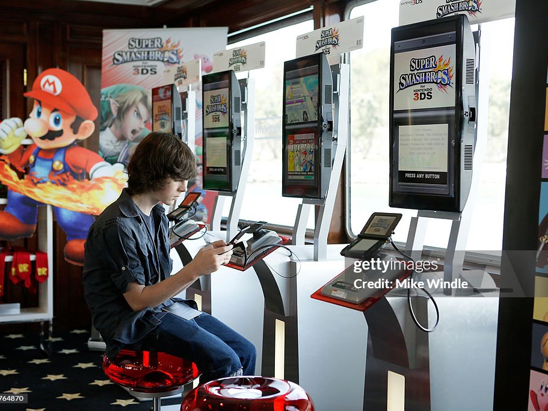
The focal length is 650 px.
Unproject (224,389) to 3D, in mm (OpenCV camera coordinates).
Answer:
(-160, 599, 2128)

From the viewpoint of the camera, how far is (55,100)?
5177mm

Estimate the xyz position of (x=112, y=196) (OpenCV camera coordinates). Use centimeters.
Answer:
(-129, -7, 523)

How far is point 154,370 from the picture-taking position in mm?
2543

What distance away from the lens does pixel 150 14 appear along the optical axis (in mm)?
6246

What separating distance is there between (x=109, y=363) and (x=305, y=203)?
1.24 meters

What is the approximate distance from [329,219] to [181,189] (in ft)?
2.75

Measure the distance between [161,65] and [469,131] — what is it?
370 centimetres

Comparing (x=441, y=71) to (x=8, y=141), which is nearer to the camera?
(x=441, y=71)

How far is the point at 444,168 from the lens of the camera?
2336 millimetres

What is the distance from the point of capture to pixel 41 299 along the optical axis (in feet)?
17.5

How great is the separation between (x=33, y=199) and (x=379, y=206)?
2.73 metres

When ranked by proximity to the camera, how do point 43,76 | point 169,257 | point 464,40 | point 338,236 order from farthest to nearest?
point 43,76 > point 338,236 > point 169,257 > point 464,40

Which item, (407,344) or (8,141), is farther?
(8,141)

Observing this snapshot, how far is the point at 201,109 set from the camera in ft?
17.6

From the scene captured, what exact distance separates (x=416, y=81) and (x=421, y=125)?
0.55 feet

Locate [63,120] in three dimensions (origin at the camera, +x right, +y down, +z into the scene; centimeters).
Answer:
(-167, -68, 520)

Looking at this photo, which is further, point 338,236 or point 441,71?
point 338,236

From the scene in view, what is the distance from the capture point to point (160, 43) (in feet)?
17.9

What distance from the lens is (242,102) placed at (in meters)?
3.90

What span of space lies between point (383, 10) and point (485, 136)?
1949mm

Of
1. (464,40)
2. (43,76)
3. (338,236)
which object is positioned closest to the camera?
(464,40)

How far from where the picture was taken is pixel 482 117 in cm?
229
